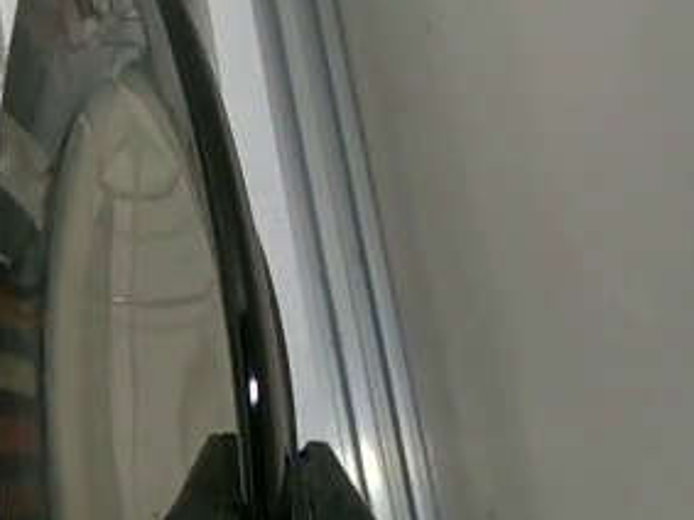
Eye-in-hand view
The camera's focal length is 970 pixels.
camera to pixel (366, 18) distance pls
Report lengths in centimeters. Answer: 47.2
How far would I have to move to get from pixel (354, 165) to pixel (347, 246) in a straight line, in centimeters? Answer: 4.2
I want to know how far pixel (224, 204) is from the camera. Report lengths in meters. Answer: 0.121
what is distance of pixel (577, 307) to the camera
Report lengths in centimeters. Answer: 36.1
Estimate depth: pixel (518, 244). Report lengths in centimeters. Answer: 38.9
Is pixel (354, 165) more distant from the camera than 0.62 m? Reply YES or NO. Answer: NO
